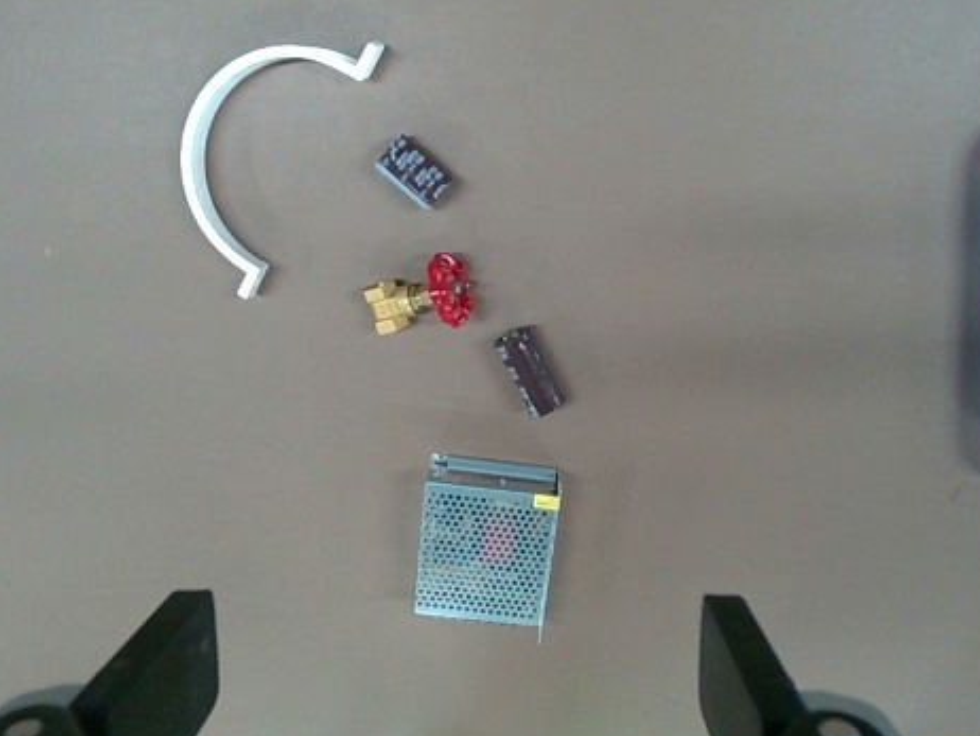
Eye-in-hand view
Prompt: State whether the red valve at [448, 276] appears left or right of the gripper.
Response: left

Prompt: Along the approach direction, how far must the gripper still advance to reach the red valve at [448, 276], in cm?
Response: 40.2

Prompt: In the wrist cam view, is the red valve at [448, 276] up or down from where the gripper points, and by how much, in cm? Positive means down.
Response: -6.3

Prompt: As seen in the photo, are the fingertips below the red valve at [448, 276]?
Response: yes

